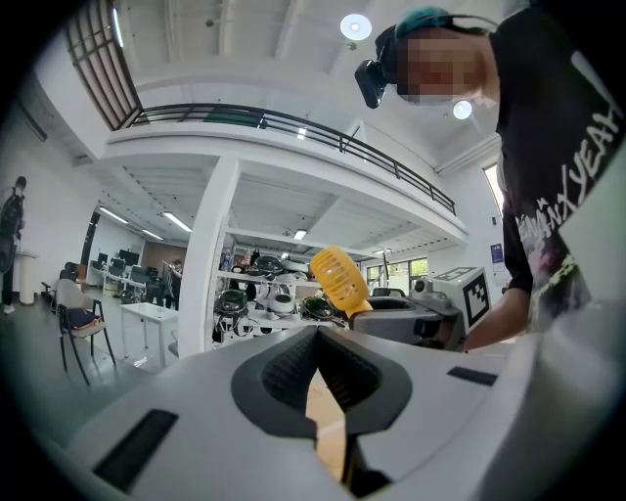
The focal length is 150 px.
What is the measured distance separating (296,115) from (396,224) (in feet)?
14.028

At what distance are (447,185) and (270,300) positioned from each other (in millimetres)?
5685

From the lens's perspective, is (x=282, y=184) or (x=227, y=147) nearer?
(x=227, y=147)

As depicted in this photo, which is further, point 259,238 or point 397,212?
point 397,212

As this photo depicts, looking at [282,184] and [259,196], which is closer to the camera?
[282,184]

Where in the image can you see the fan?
(340,279)

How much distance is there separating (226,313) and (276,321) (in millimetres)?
479

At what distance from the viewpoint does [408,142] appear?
310.8cm

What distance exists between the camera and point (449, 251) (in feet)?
11.227

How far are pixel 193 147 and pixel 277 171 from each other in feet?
3.446

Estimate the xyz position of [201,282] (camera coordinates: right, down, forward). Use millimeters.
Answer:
(-960, 255, 1062)

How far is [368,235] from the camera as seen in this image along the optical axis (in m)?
3.810

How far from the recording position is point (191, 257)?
1057mm

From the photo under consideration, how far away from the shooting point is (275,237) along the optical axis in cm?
147.3

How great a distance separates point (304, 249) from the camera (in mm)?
1966

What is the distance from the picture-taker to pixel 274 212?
2934 mm

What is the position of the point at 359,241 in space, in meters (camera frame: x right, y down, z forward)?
(1.286, -0.324, 4.222)

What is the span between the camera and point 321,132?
83.25 inches
